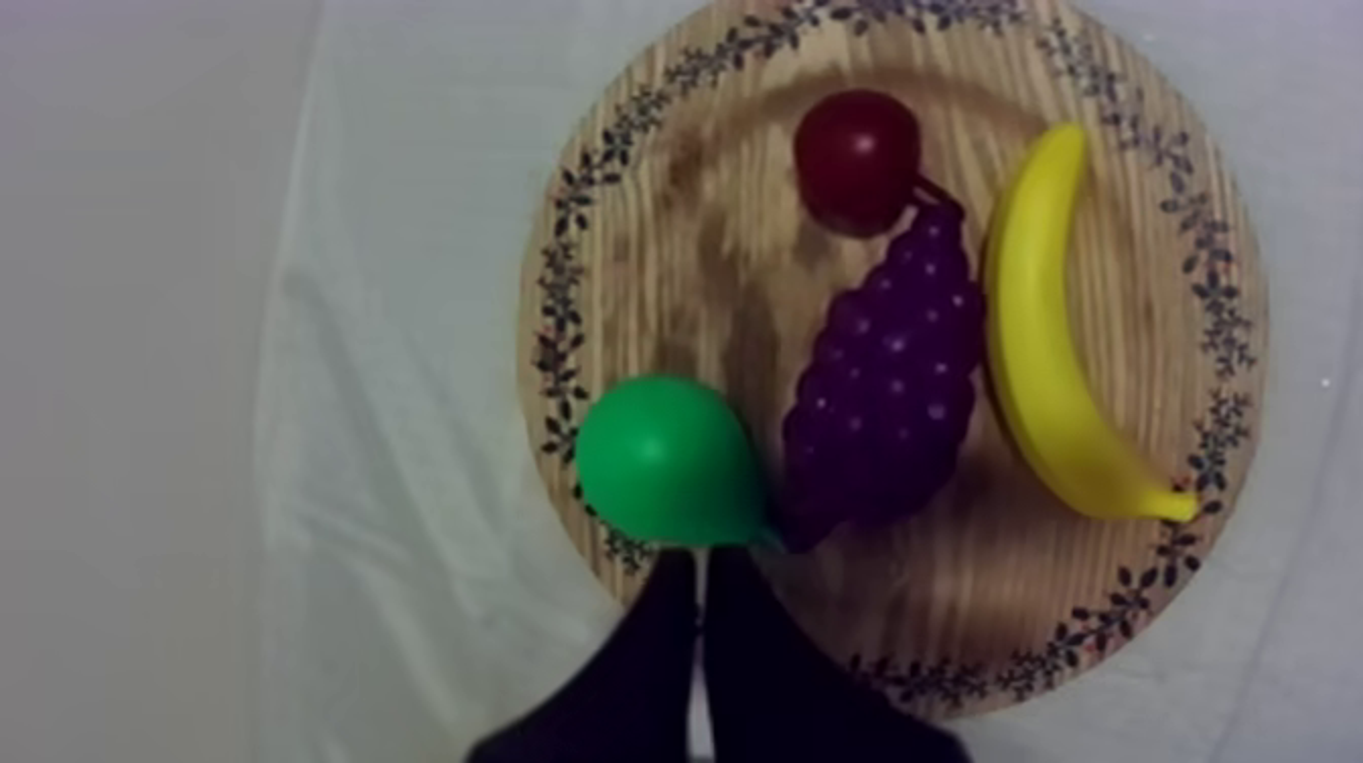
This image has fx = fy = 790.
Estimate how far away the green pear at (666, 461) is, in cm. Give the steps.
True span ≈ 7.1 cm
Opposite edges: (574, 468), (754, 455)
Apparent span = √((754 - 574)² + (468 - 455)²) = 180 px
Distance = focal length × true span / apparent span = 790 × 7.1 / 180 = 31.2 cm
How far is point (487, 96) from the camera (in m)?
0.386
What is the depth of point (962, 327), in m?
0.271
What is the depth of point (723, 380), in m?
0.343
